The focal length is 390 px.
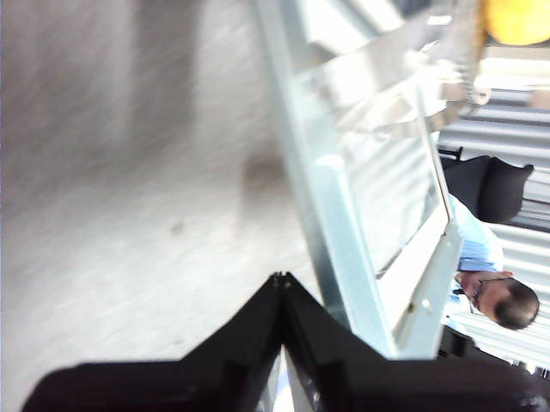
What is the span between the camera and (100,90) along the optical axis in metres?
0.135

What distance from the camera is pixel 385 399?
2.03 inches

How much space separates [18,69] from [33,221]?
0.045 metres

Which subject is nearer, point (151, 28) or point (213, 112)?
point (151, 28)

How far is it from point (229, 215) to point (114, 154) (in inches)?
3.30

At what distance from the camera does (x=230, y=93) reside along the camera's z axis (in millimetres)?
201

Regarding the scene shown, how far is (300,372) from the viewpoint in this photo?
9.1 centimetres

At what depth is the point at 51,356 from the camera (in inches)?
5.46

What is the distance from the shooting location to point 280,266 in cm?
28.9

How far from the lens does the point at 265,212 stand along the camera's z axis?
255mm

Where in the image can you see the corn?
(515, 17)

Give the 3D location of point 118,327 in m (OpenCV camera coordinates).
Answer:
(-0.068, 0.050, 0.163)

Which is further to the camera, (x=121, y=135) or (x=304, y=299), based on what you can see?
(x=121, y=135)

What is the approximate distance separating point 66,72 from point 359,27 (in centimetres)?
17.9

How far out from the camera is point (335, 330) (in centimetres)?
9.1

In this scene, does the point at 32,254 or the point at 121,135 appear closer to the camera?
the point at 32,254

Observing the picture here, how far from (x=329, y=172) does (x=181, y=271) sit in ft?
0.294

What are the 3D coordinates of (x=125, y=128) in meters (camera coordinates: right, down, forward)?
(-0.059, -0.029, 0.148)
